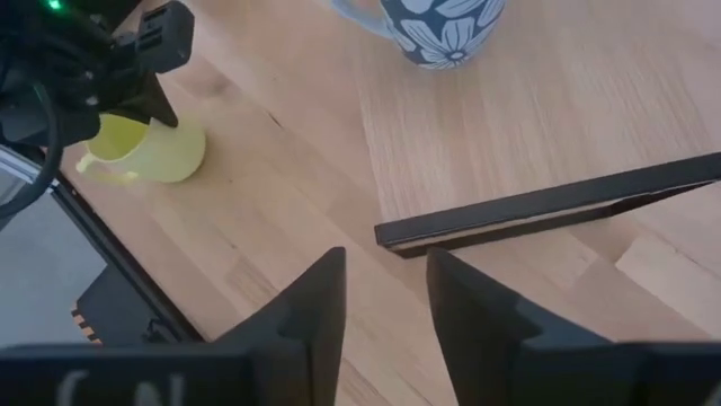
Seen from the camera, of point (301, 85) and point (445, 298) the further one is point (301, 85).
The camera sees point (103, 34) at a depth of 0.279 m.
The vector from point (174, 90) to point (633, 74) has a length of 0.487 m.
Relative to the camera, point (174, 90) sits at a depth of 0.474 m.
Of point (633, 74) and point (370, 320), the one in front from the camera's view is point (633, 74).
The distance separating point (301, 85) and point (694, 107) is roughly 0.359 m.
